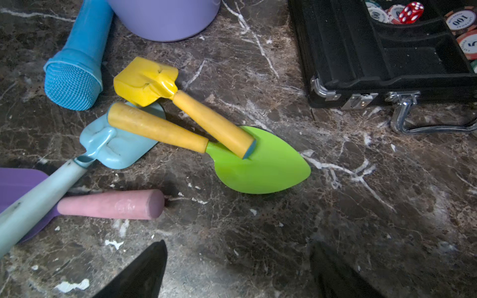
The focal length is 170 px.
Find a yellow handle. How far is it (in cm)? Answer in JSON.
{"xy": [130, 119], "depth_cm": 17.0}
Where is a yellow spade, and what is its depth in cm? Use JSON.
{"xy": [144, 81], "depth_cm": 19.4}
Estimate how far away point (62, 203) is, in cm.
16.3
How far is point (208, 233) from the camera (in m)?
0.171
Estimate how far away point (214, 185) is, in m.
0.186
